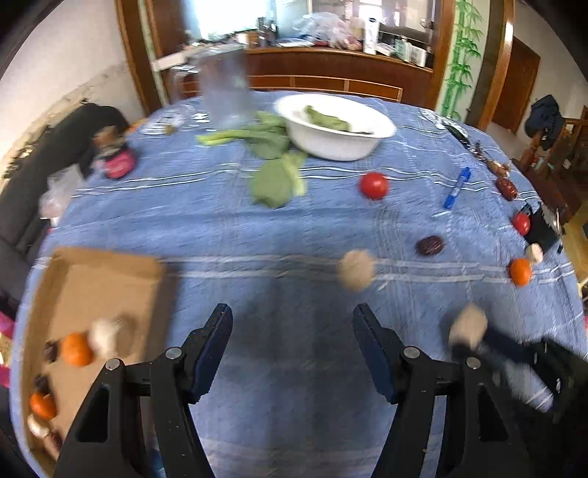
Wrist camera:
How far back from the lens is point (281,61)?
23.8in
Point (264,295) from point (230,137), distance?
9.7in
Locate a cardboard tray and estimate the distance from the camera (inches).
(110,279), 7.1in
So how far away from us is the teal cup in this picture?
This photo doesn't show any teal cup.
